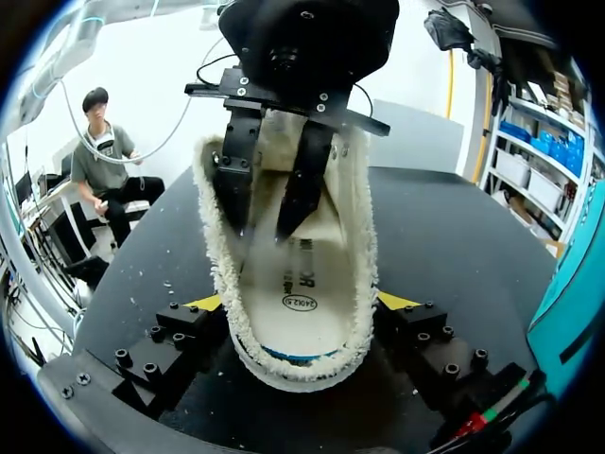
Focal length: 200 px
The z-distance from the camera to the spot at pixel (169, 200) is 25.5 centimetres.
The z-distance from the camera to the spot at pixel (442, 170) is 41.4 centimetres.
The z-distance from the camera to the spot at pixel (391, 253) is 16.7 centimetres.
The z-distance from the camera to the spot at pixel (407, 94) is 130.6 centimetres.
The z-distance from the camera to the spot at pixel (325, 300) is 10.2 centimetres.
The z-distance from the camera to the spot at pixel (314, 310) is 9.5 centimetres.
